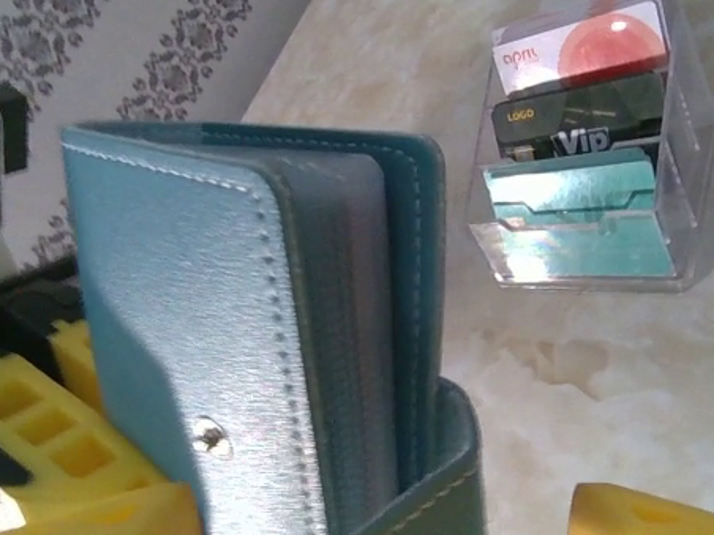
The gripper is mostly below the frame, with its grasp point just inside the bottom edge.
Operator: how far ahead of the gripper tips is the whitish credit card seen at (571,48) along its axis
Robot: The fingertips would draw level with the whitish credit card seen at (571,48) after a forward move of 24.8 cm.
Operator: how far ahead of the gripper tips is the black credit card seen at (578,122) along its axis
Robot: The fingertips would draw level with the black credit card seen at (578,122) after a forward move of 23.4 cm.
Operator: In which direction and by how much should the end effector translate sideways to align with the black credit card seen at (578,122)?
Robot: The left/right gap between the gripper fingers and the black credit card seen at (578,122) measures 9.6 cm right.
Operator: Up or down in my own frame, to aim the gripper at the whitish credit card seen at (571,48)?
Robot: In the gripper frame, pointing straight at the whitish credit card seen at (571,48) requires the gripper to move up.
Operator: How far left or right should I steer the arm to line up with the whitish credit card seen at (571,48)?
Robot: I need to move sideways to line up with the whitish credit card seen at (571,48), and the move is 9.2 cm right.
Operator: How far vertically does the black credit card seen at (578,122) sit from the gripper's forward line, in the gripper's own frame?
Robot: To bring the jaws onto the black credit card seen at (578,122) vertically in the wrist view, the gripper should travel 1.1 cm up.
